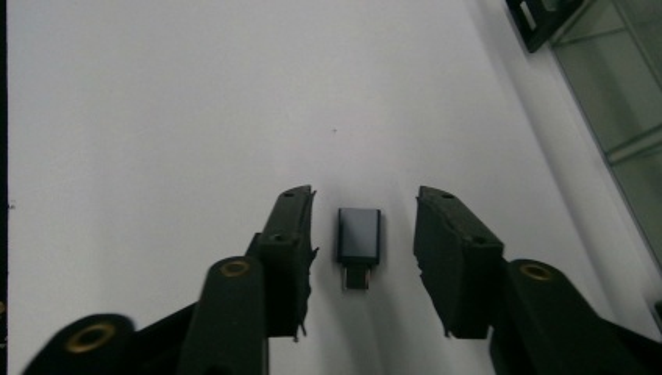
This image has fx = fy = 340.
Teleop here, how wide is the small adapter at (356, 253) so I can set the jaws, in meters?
0.013
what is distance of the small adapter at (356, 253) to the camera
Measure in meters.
0.110
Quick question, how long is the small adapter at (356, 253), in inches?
1.0
